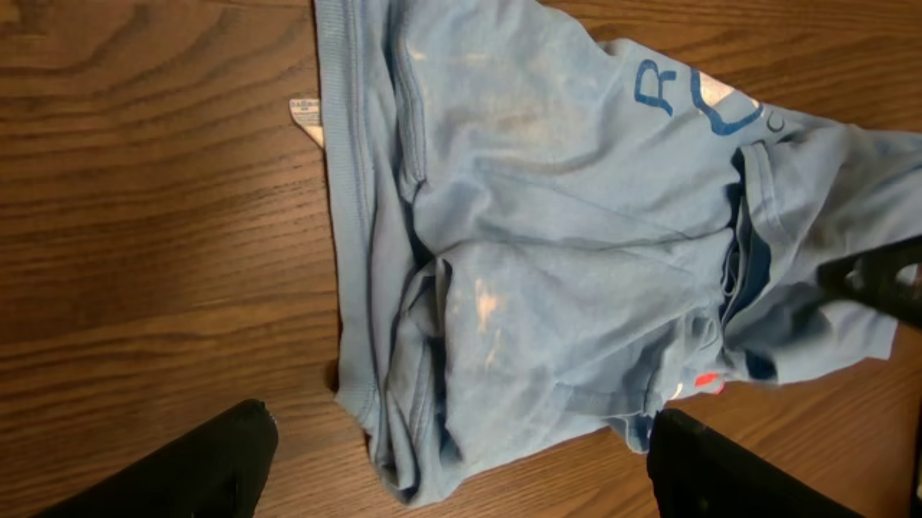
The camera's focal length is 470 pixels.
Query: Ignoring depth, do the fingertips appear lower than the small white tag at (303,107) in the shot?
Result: Yes.
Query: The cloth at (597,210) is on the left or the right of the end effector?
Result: For the cloth at (597,210), it's right.
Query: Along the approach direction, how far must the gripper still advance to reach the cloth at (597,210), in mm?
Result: Around 181mm forward.
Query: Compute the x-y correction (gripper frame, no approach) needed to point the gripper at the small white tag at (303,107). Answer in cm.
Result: To center the small white tag at (303,107) on the tool axis, the gripper moves 7.0cm to the left and 4.2cm up.
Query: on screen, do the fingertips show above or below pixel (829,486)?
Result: The fingertips appear above pixel (829,486) in the image.
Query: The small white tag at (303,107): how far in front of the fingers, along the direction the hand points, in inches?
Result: 5.6in more.
